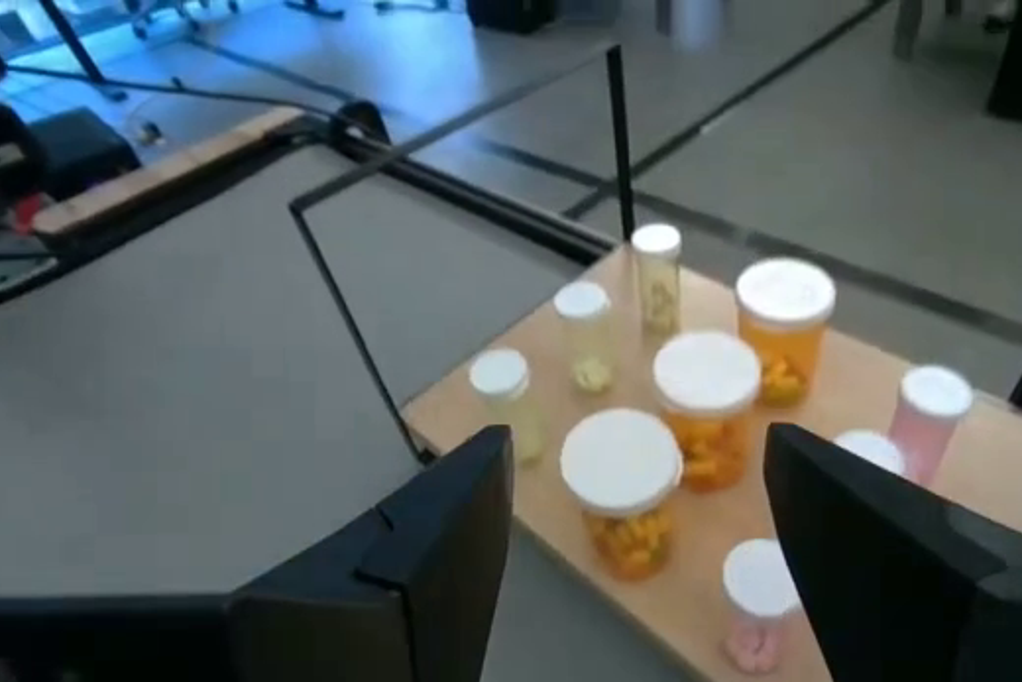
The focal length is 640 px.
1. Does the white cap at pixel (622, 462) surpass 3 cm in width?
yep
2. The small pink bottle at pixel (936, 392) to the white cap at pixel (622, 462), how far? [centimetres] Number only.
12.7
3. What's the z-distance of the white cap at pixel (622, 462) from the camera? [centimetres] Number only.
23.7
